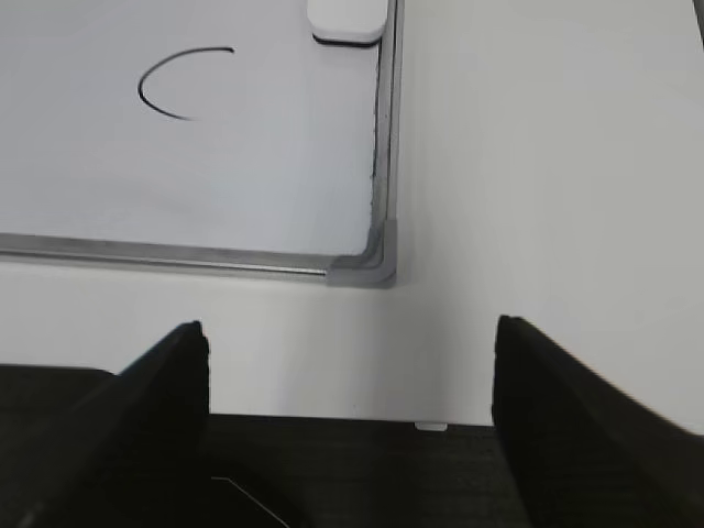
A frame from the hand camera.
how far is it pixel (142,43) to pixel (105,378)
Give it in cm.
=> 25.2 cm.
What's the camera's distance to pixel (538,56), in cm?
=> 43.0 cm.
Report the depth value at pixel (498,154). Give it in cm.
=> 39.5 cm.
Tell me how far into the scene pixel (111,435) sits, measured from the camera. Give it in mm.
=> 76 mm.
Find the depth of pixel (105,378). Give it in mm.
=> 330 mm.
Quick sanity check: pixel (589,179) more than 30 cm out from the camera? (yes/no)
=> Yes.
